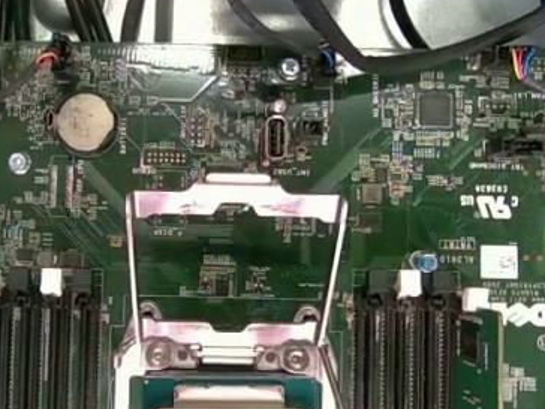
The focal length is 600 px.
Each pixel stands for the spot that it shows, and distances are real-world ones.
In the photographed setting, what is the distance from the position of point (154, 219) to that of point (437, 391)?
11.2 cm

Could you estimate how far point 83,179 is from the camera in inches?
7.94

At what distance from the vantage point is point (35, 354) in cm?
19.2

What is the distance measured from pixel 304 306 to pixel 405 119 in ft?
0.245

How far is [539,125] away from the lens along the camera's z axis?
0.731 ft

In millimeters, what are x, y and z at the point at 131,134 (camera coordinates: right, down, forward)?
(-50, -25, 205)

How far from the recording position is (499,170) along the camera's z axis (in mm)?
220

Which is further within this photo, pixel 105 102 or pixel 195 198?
pixel 105 102

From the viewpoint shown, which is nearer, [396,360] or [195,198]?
[195,198]

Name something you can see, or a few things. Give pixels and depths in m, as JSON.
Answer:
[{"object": "round battery", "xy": [81, 120], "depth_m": 0.197}]

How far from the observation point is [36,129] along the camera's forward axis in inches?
7.91

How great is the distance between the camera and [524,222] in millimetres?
220

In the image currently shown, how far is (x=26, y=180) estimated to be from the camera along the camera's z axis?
199mm

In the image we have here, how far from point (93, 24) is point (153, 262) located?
0.093 meters

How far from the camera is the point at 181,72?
0.208 meters

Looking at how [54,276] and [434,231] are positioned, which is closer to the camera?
[54,276]

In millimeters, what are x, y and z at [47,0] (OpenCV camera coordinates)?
(-87, -79, 220)

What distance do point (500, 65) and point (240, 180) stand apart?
0.118m
